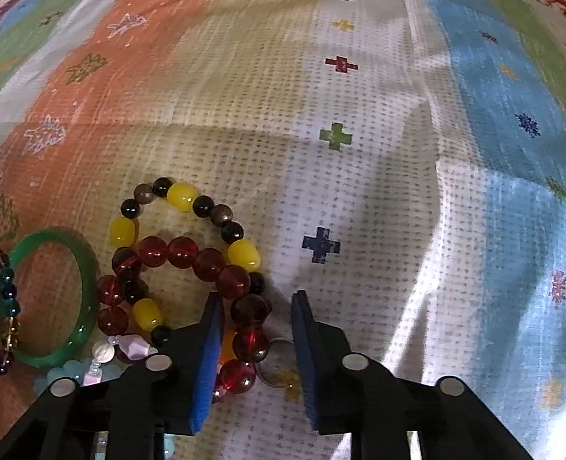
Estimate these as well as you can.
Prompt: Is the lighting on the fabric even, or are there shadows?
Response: uneven, with soft shadows

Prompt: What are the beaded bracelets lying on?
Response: a striped, patterned cloth

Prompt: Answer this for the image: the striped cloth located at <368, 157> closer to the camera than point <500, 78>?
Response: yes

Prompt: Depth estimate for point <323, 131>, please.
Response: I'd say 6.2 inches.

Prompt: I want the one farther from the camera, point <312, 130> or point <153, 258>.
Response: Farther: point <312, 130>

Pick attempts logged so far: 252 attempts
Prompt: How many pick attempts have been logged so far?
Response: 252 pick attempts have been logged so far.

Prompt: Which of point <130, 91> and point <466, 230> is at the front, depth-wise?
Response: It looks like point <466, 230> is nearer.

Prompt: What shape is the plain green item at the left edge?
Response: a round ring

